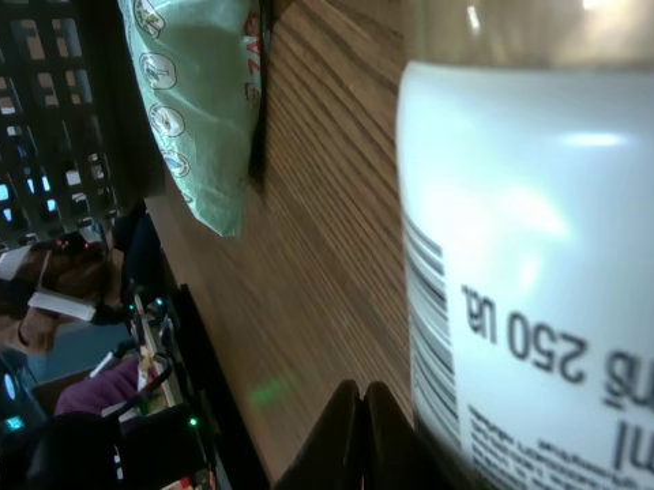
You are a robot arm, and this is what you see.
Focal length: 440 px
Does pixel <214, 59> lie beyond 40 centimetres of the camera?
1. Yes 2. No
2.
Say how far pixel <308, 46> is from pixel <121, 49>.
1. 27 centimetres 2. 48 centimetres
1.
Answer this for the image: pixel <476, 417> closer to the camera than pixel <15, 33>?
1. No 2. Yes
2.
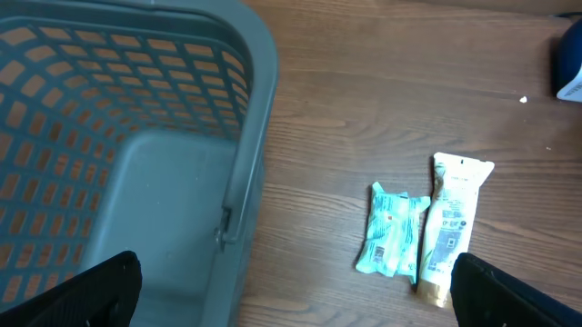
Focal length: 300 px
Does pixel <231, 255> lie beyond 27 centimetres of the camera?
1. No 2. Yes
1.
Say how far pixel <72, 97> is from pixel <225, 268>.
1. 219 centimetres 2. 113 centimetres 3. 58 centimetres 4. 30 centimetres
4.
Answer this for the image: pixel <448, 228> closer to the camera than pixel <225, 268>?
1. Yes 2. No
2.
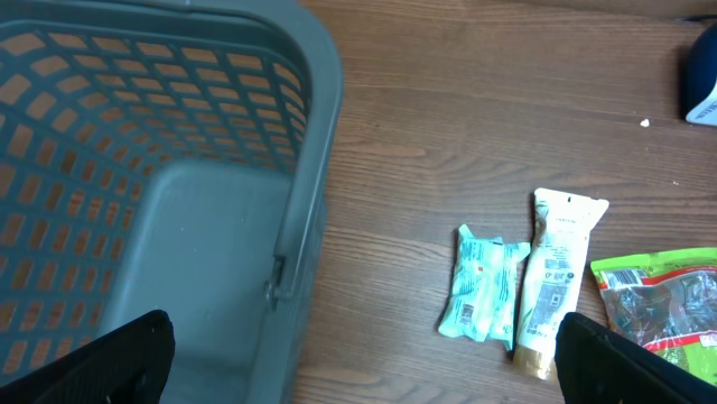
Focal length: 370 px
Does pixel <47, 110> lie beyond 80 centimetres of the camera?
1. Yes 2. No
2.
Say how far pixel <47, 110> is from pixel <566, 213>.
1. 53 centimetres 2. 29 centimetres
1.
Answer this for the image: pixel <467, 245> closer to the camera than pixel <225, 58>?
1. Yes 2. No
2.
